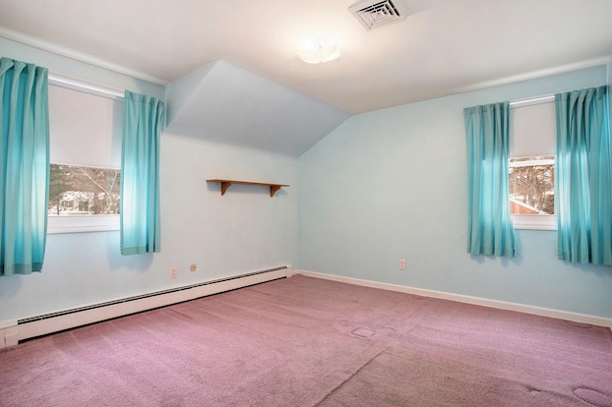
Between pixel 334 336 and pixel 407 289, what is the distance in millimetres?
1782

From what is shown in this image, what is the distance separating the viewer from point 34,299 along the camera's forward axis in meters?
2.68

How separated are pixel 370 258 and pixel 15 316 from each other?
3778mm

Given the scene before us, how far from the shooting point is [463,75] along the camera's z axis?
3302 millimetres

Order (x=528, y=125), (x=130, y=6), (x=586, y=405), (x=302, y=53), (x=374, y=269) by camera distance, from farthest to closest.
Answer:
(x=374, y=269) → (x=528, y=125) → (x=302, y=53) → (x=130, y=6) → (x=586, y=405)

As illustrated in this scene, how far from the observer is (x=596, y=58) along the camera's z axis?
9.57ft

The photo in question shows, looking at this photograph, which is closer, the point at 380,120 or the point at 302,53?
the point at 302,53

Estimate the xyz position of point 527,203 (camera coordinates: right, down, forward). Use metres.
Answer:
(2.39, -0.01, 3.38)

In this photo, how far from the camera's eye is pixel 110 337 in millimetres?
2638

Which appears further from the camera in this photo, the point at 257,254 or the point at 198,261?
the point at 257,254

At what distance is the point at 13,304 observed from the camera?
101 inches

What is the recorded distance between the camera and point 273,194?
486 centimetres

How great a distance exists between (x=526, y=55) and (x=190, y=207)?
3804mm

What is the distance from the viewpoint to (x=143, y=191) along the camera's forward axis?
3.23 m

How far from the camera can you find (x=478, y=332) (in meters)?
2.77

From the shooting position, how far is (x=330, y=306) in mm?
3516

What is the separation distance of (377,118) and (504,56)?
69.5 inches

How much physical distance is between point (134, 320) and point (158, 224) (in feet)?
3.15

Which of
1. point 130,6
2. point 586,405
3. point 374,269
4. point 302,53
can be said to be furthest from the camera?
point 374,269

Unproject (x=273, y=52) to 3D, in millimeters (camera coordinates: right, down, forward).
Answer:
(-301, -1379, 2881)

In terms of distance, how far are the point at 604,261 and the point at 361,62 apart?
2906mm

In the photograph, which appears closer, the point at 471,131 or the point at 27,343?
the point at 27,343

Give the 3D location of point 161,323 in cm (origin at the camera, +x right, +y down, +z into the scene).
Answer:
(-135, 113, 296)
